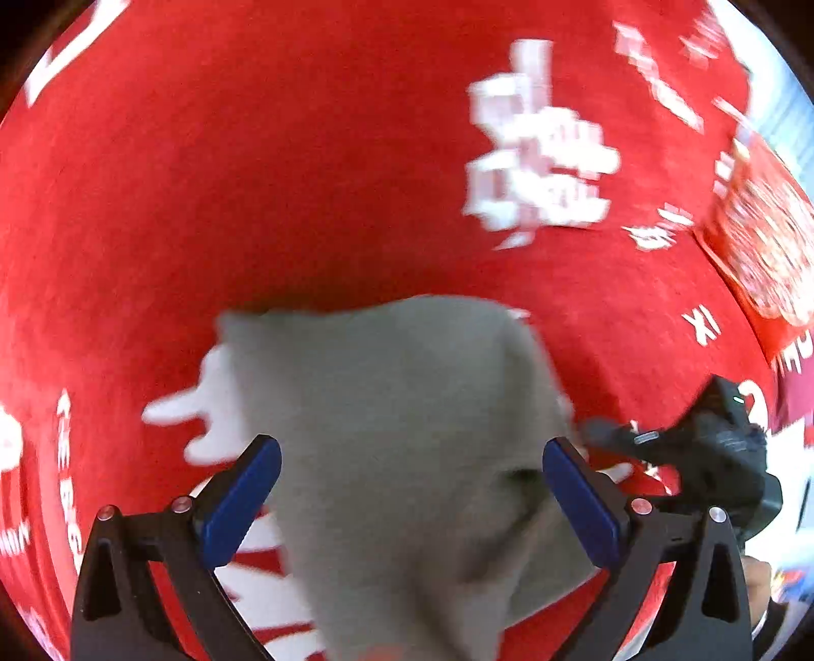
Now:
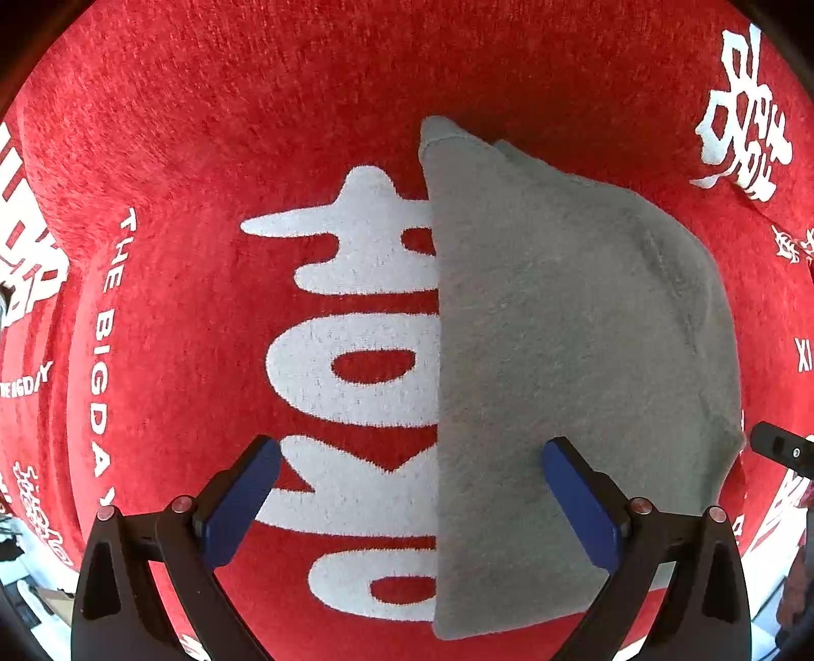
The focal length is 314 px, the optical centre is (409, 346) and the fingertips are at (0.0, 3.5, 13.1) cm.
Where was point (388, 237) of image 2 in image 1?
[240, 407]
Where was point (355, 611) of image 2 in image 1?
out of view
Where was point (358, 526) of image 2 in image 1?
[275, 619]
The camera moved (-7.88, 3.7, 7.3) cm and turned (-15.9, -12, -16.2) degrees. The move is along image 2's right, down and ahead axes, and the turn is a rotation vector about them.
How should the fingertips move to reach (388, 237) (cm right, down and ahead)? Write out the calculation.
Match in image 1: (240, 407)
Lens distortion: too large to triangulate
Depth by eye ≈ 19.0 cm
Right of the camera ≈ -1.3 cm
Down from the camera ≈ -6.9 cm
Offset = (right, down, depth) − fingertips = (-1.3, -6.9, 19.0) − (0.0, 3.5, 13.1) = (-1.3, -10.4, 5.9) cm
Is that point where the fingertips would close? no
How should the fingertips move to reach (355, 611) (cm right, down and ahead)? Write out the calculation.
Match in image 1: out of view, so can't triangulate
Depth by eye ≈ 14.3 cm
Right of the camera ≈ -3.4 cm
Down from the camera ≈ 16.7 cm
Offset = (right, down, depth) − fingertips = (-3.4, 16.7, 14.3) − (0.0, 3.5, 13.1) = (-3.4, 13.2, 1.2) cm
Is that point where the fingertips would close? no
